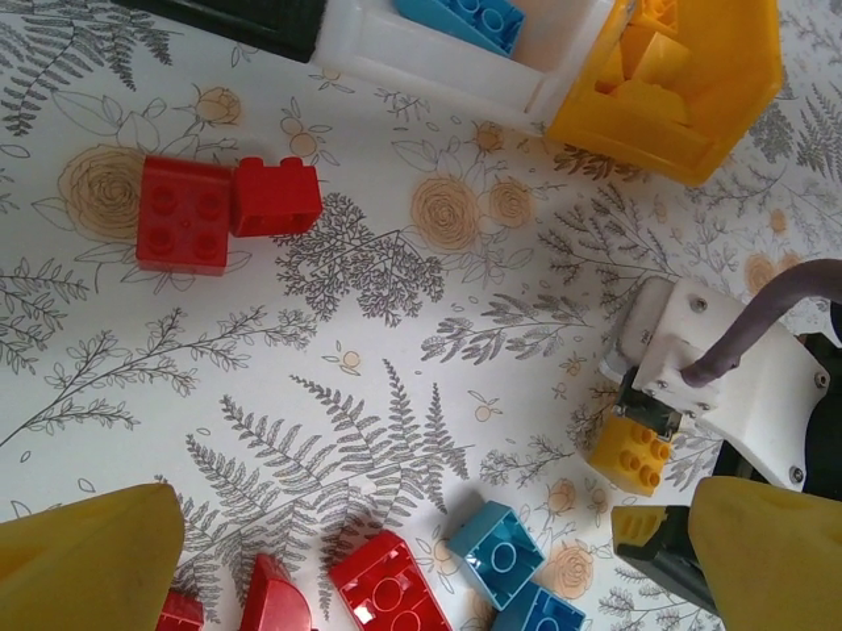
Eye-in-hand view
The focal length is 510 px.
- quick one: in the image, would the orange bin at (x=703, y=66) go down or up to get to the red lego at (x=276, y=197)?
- Down.
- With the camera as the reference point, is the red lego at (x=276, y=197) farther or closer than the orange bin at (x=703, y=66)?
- Closer.
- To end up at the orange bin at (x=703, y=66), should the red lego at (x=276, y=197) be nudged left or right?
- Right.
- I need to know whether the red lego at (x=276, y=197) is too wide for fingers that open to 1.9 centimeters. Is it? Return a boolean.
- True
